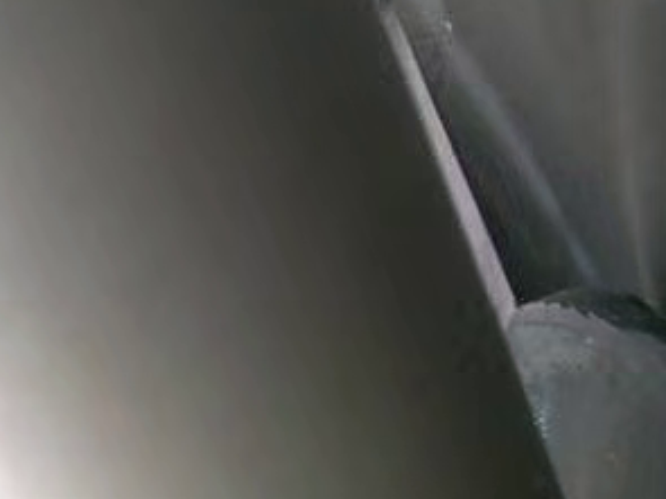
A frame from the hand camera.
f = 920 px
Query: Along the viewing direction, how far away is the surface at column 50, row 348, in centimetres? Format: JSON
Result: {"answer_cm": 4.4}
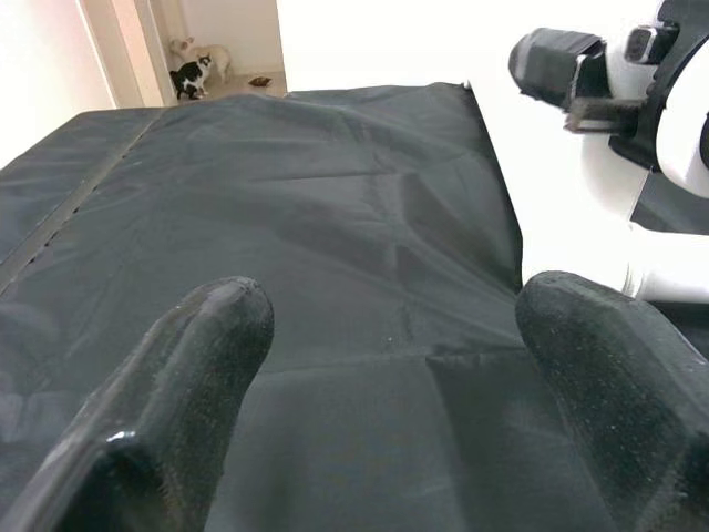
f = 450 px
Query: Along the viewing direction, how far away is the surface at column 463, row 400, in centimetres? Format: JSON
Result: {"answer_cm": 22.8}
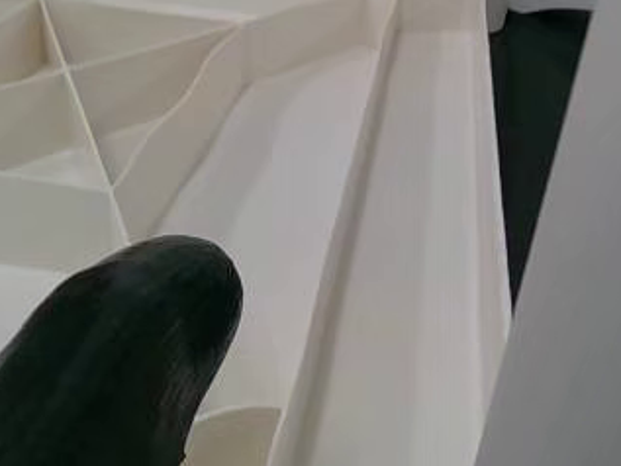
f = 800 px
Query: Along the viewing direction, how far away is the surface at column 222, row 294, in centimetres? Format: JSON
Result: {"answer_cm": 9.3}
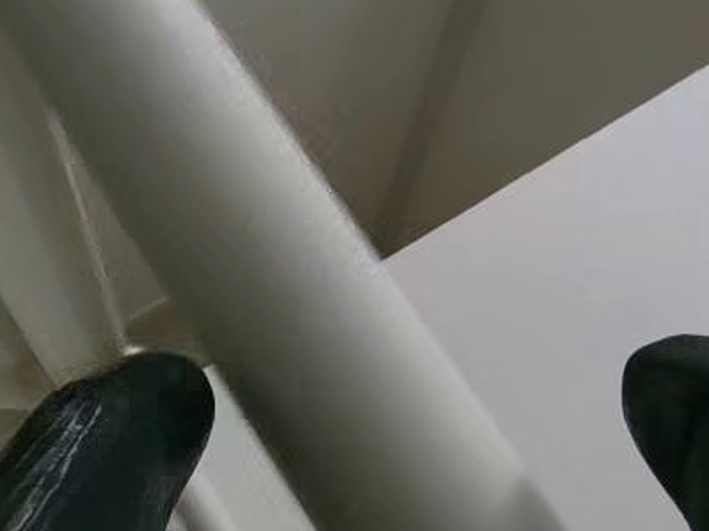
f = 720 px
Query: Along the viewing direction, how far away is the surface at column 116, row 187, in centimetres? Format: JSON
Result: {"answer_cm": 10.2}
